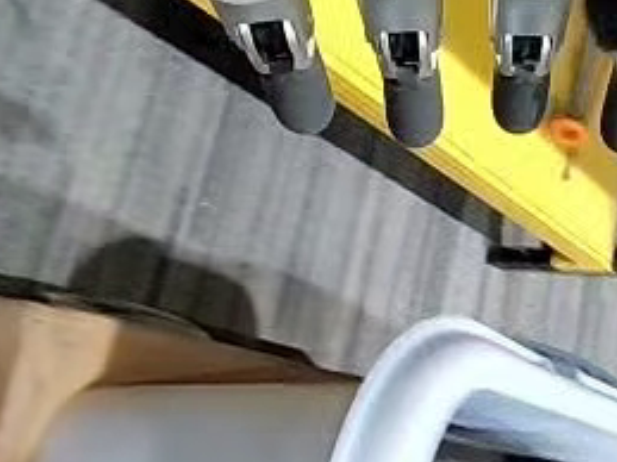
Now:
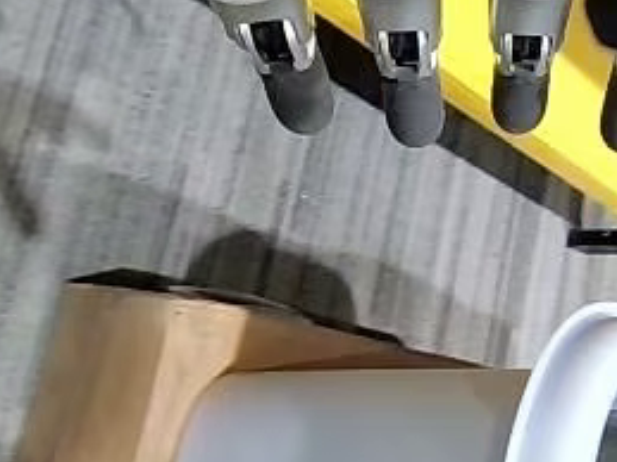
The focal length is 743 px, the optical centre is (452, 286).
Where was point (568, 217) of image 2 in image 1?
[487, 234]
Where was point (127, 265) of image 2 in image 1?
[0, 270]
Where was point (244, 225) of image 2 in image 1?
[135, 231]
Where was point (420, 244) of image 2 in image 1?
[331, 256]
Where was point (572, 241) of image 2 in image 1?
[492, 258]
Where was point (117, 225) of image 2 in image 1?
out of view
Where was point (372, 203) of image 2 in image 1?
[280, 212]
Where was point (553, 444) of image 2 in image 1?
out of view
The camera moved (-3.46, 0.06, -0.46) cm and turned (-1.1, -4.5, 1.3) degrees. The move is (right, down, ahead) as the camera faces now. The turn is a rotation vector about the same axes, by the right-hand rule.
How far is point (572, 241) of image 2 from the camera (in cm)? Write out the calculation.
Match in image 1: (492, 258)
Lens distortion: small
With the camera's turn undone = (492, 258) rotated by (1.1, 4.5, -1.3) degrees = (550, 242)
Shift in x = 550 - 572 = -22 px
Pixels from centre = 550 - 452 = 98 px
Depth = (focal length * move right - pixels from centre * move ahead) / shift = (743 * (-3.46) - 98 * (-0.46)) / (-22) = (-2570.78 - (-45.08)) / (-22) = -2525.7 / (-22) = 114.8 cm
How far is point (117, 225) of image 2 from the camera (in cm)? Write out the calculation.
Match in image 1: out of view, so can't triangulate
Depth ~ 57.8 cm
